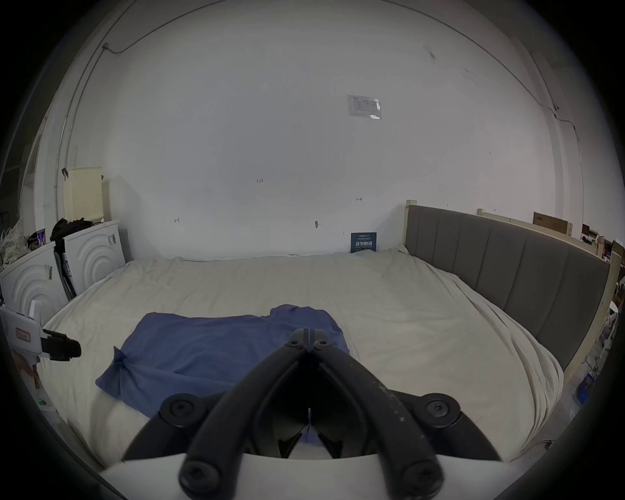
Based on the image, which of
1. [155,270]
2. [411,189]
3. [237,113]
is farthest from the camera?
[411,189]

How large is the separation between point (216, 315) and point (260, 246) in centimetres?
69.0

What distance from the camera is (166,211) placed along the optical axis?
104.1 cm

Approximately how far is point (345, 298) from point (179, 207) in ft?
3.96

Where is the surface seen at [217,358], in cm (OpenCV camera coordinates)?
(-22.3, 25.4, 34.8)

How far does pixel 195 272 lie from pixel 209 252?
33.8 cm

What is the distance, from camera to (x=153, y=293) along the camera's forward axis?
1.952ft

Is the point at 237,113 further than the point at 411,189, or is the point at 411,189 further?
the point at 411,189

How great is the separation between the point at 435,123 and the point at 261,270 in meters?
1.58

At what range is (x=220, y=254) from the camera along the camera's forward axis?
3.797ft

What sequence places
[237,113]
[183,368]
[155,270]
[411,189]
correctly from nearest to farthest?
[183,368] → [155,270] → [237,113] → [411,189]

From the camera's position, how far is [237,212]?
3.578ft

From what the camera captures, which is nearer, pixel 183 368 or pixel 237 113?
pixel 183 368

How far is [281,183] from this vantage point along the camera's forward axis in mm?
1062

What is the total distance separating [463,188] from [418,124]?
2.077 feet

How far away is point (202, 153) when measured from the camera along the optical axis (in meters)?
0.96

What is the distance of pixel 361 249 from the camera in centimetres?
121.0

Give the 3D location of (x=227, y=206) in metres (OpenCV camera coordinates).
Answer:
(-0.544, -0.282, 1.074)

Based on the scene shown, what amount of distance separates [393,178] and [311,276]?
2.790 ft

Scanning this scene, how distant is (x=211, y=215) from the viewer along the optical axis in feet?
3.54

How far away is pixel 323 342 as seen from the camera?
3.59 inches

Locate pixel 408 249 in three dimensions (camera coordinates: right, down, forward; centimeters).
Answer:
(59.1, -0.9, 105.2)

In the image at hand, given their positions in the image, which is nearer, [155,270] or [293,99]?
[155,270]
